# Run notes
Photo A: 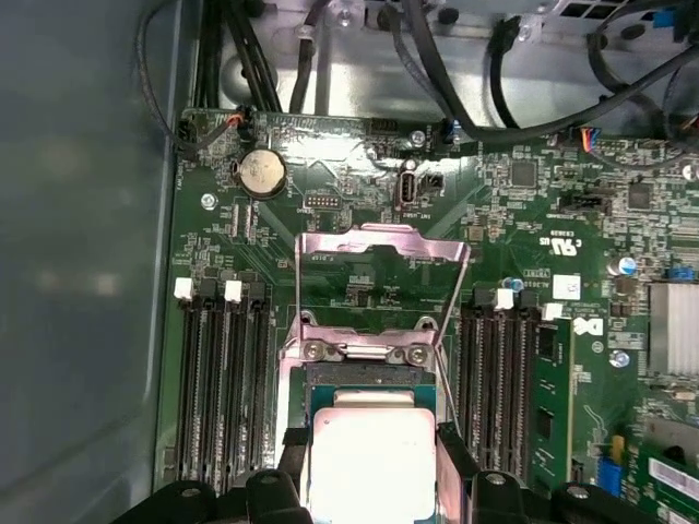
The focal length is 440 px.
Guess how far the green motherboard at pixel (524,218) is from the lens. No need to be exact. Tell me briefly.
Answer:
Estimated at 20 centimetres.
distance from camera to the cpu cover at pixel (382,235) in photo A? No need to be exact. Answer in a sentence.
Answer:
The camera is 14 centimetres from the cpu cover at pixel (382,235) in photo A.
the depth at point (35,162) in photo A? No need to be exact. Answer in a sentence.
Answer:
Point (35,162) in photo A sits about 11 centimetres away.
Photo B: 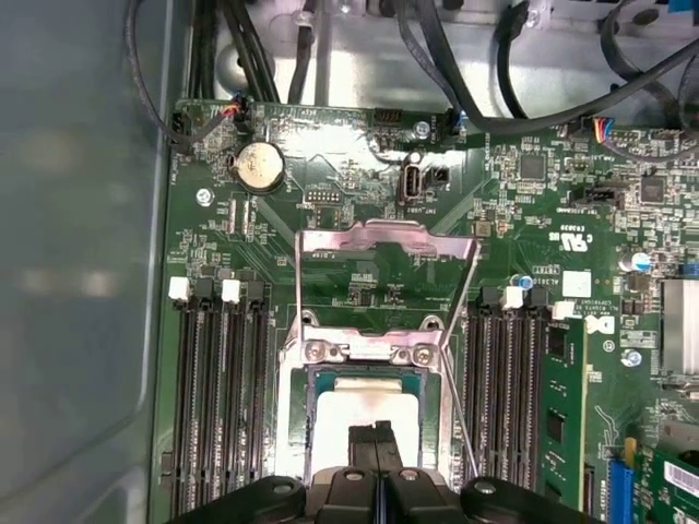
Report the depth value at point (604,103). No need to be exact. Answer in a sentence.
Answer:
It's roughly 19 centimetres from the lens.
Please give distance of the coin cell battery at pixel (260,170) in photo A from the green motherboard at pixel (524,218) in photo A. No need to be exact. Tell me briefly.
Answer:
Estimated: 13 centimetres.
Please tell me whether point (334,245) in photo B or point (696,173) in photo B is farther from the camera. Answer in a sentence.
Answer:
Point (696,173) in photo B is deeper.
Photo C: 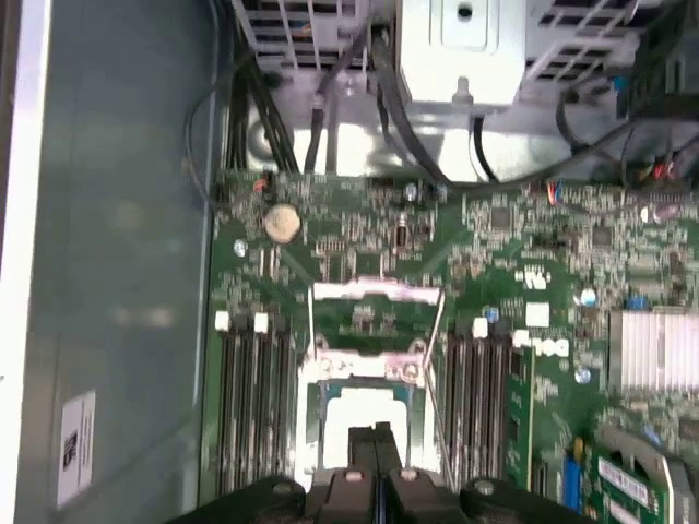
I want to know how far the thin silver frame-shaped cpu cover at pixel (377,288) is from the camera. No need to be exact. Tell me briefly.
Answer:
Maybe 24 centimetres.
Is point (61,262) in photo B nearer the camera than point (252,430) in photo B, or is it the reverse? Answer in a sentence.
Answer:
The nearer one is point (61,262) in photo B.
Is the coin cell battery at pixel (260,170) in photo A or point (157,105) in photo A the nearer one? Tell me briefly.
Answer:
Closer: point (157,105) in photo A
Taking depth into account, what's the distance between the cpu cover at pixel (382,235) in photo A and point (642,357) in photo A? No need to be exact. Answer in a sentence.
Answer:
The distance is about 15 centimetres.
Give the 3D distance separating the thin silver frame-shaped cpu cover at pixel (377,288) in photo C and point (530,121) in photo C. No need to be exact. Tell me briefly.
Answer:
Straight line: 14 centimetres.
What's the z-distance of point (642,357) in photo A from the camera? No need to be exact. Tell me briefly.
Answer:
20 centimetres or so.
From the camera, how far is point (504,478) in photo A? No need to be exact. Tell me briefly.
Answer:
Approximately 11 centimetres.
